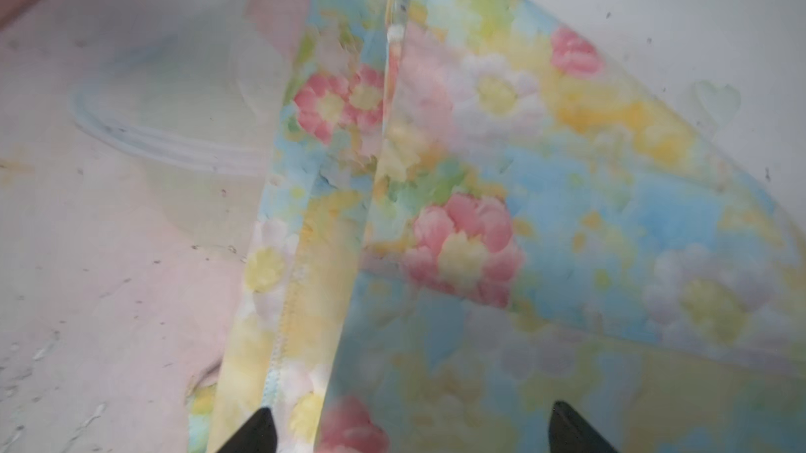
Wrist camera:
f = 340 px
What translation, sideways and vertical only, points the jaws at the floral skirt near [516, 228] (cm)? Leave out the unit. Use signs: + is right and up.
Answer:
[+5.8, +1.1]
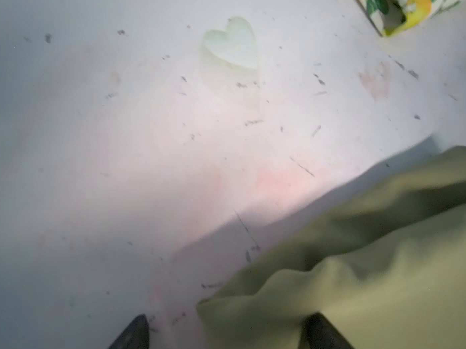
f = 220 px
What translation, sideways and vertical only, points the jaws at the lemon-print skirt near [417, 0] (cm)? Leave out the unit. Count right and up as positive.
Answer:
[+13.0, +12.8]
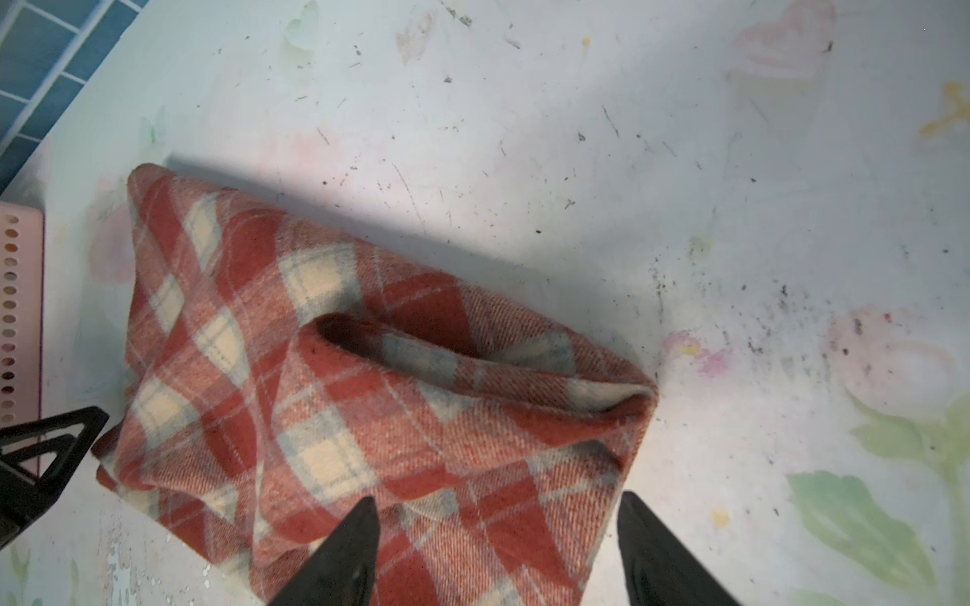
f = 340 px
What translation, sideways and vertical only, points the jaws at the loose pocket near [446, 361] (cm)? Leave out the unit. Use signs: + is right and up.
Answer:
[-1.8, +0.5]
